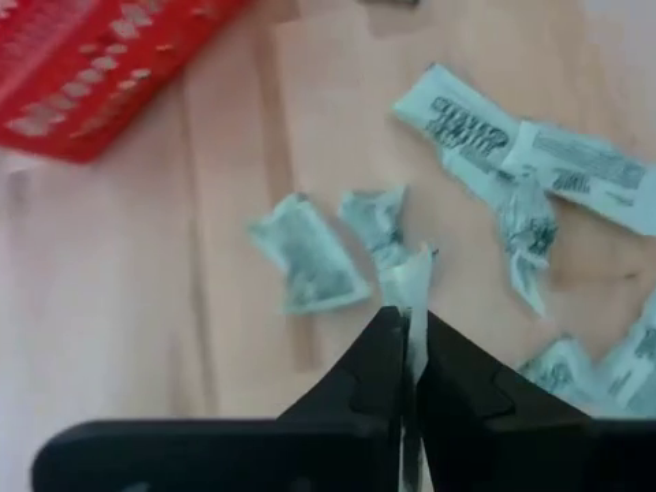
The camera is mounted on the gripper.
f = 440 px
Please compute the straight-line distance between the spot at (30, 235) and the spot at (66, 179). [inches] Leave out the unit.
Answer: 1.1
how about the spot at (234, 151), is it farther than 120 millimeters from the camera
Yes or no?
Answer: Yes
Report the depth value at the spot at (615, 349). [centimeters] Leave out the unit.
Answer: 14.5
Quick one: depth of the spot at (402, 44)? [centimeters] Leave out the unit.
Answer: 19.0
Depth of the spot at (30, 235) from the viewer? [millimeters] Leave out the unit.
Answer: 202
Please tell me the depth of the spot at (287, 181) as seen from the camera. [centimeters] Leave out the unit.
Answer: 18.5
